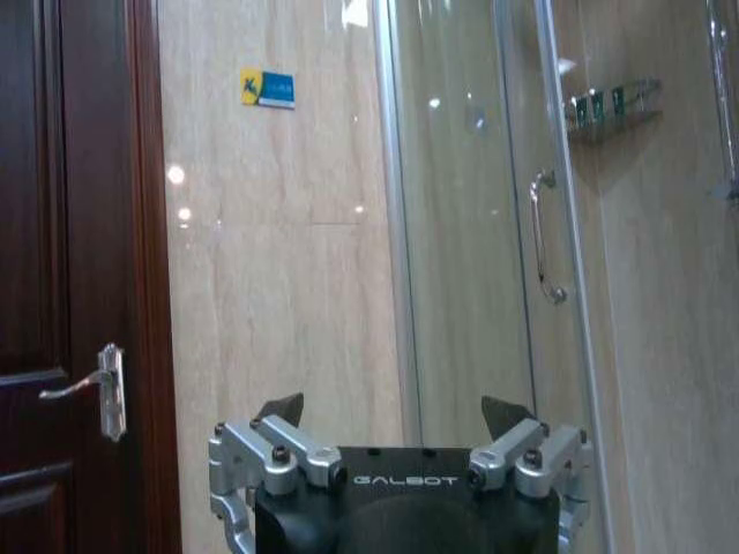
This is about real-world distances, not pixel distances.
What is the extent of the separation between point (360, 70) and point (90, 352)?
2.535 ft

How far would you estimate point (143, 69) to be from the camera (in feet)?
2.467

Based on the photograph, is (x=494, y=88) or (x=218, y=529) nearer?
(x=494, y=88)

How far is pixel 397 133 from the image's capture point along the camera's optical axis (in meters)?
0.956

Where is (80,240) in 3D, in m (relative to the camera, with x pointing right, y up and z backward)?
(-0.600, 0.065, -0.765)

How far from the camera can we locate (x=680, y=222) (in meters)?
1.130

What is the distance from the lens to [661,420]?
3.719ft

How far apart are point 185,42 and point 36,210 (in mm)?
389

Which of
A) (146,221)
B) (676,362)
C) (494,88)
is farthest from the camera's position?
(676,362)

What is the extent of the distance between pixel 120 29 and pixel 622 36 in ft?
4.842

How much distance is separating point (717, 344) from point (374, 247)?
97.5 cm

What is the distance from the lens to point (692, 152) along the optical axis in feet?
3.616

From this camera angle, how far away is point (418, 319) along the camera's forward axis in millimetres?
893

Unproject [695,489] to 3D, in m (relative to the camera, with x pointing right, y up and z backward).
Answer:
(0.903, -0.434, -1.048)

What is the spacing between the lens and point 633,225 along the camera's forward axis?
4.109 ft

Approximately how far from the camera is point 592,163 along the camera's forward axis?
4.411 ft

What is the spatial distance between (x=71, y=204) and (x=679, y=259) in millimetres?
1590

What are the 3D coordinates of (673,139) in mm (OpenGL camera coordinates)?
(923, 332, -1146)

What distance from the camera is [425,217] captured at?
2.951ft

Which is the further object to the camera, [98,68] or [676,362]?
[676,362]

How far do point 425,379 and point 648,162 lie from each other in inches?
37.84

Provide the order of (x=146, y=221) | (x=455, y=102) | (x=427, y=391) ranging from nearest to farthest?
1. (x=146, y=221)
2. (x=455, y=102)
3. (x=427, y=391)
